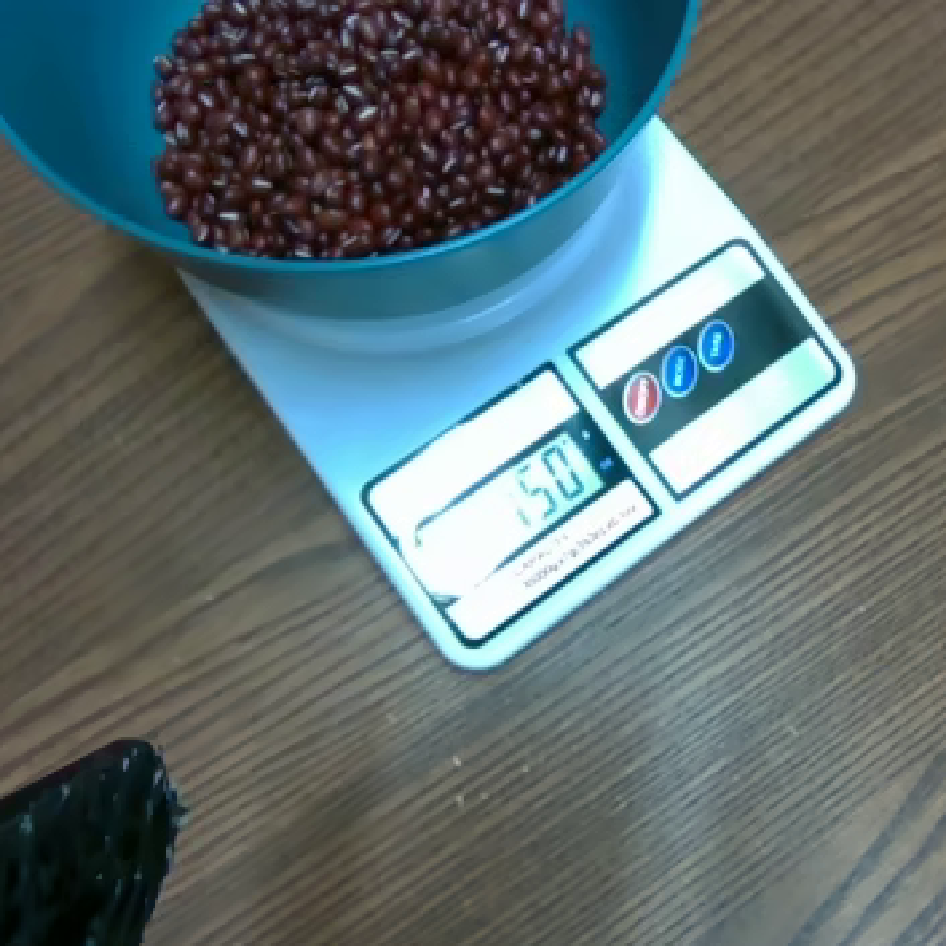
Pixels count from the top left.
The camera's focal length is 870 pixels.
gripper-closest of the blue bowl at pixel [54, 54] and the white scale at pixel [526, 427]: The white scale.
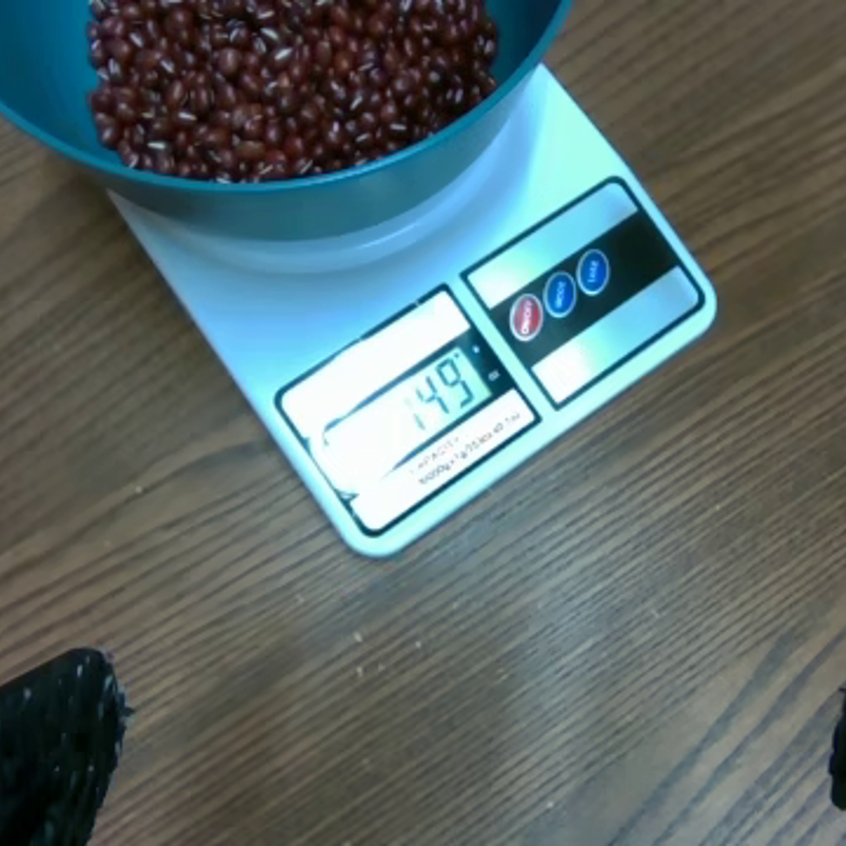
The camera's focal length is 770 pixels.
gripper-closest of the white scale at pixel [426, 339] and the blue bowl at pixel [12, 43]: The white scale.
